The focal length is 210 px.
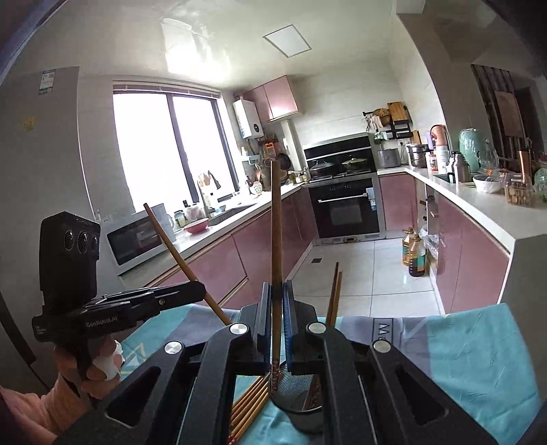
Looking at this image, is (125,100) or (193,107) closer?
(125,100)

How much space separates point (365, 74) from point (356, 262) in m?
2.451

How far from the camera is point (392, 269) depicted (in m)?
1.661

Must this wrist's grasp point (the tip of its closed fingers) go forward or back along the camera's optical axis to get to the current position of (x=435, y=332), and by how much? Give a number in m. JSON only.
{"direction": "forward", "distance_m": 0.134}

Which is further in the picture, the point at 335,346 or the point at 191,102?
the point at 191,102

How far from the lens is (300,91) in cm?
244.0

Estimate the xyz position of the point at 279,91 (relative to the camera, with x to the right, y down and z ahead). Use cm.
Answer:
(9.6, -194.2, 231.7)

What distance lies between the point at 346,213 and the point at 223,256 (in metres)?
1.627

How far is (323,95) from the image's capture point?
2.345 m

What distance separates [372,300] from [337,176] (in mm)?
1434

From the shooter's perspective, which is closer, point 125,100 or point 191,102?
point 125,100

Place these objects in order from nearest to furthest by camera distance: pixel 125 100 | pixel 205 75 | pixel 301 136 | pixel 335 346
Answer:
pixel 335 346
pixel 125 100
pixel 205 75
pixel 301 136

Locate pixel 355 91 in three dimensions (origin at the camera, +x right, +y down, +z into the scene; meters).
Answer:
(1.097, -1.930, 2.151)

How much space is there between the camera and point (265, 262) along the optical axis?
163.5 cm

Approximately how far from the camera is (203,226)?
1.318 m

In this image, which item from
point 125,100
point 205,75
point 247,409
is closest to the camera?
point 247,409

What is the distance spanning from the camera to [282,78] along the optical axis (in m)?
2.221

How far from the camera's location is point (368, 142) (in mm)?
2240

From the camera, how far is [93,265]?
14.7 centimetres

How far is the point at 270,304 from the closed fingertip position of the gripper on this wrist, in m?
0.029

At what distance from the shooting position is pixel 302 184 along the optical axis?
8.050 ft

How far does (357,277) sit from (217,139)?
2.171 metres

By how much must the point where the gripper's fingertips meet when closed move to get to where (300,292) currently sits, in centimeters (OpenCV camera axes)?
(24.6, 44.9, 167.8)

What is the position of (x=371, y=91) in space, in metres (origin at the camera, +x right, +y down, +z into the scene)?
(1.298, -1.921, 2.053)

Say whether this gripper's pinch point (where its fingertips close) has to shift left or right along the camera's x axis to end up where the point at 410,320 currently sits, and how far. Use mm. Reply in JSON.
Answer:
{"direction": "right", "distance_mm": 262}

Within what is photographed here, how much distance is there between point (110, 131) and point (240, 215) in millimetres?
1195

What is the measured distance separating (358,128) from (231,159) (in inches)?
66.98
